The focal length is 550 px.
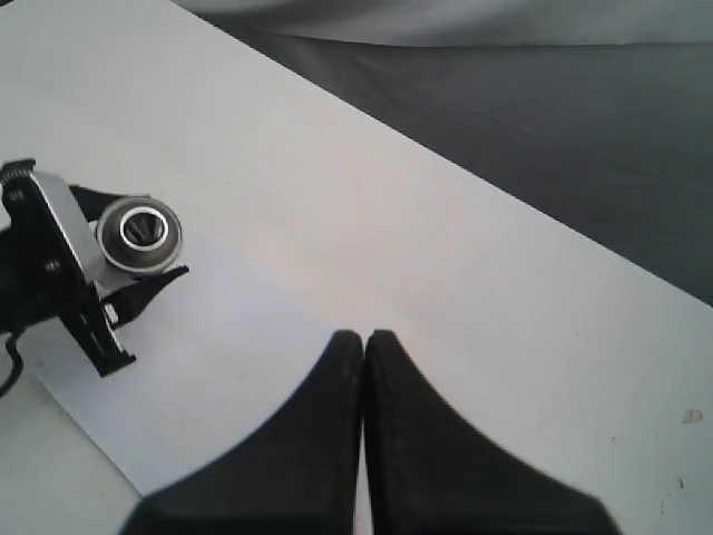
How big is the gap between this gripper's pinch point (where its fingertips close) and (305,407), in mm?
39

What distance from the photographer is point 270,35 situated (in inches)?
48.27

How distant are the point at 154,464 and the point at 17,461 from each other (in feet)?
0.410

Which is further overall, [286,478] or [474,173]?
[474,173]

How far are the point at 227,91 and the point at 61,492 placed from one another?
0.560 metres

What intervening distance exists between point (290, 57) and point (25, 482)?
987mm

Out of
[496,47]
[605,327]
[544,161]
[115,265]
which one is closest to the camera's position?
[115,265]

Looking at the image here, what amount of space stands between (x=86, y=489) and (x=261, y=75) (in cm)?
60.1

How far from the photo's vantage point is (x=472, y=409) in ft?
1.768

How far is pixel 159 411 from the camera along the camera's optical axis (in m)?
0.529

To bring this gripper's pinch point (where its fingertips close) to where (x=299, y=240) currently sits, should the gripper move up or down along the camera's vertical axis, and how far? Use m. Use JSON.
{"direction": "up", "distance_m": 0.039}

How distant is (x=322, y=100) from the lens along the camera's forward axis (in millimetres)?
811

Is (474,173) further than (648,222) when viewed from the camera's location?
Yes

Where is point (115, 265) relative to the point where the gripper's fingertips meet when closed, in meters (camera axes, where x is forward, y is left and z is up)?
(0.309, 0.188, 0.017)

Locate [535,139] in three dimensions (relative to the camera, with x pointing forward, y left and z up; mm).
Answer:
(988, -321, 187)

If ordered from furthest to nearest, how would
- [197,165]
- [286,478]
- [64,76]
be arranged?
[64,76]
[197,165]
[286,478]

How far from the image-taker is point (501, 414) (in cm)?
53.7

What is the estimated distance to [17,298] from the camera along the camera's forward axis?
0.381m

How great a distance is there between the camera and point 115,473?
1.634ft

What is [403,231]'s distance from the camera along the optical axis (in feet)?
2.195

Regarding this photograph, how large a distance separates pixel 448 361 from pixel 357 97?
77.8 centimetres

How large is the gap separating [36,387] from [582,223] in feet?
3.018

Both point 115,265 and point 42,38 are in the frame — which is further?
point 42,38

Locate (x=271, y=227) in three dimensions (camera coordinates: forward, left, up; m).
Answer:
(0.667, 0.103, 0.020)

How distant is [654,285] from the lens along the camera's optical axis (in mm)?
624

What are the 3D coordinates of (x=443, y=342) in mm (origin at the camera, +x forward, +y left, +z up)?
(581, -93, -104)

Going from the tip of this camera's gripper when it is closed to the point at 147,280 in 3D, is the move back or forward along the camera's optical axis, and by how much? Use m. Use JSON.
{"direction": "forward", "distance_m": 0.347}
